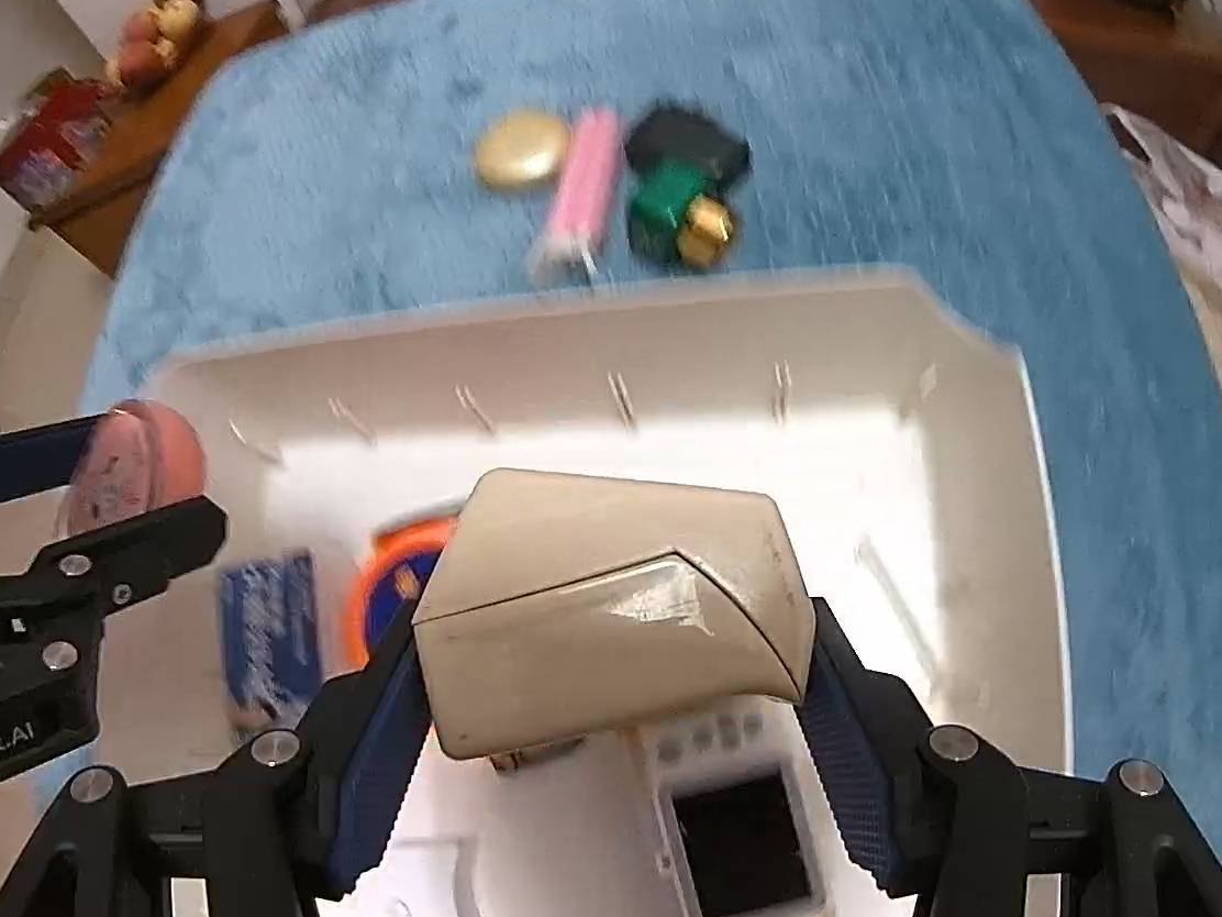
How long is the beige box near (608, 616) in reality? Give it in millimetres. Answer in JSON.
=> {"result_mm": 61}
Out of the beige box near (608, 616) and the blue card near (267, 638), which one is the farther away? Answer in JSON.
=> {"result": "blue card"}
Is the beige box near (608, 616) small enough across to fit a 30 mm opening? Answer in JSON.
=> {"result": false}
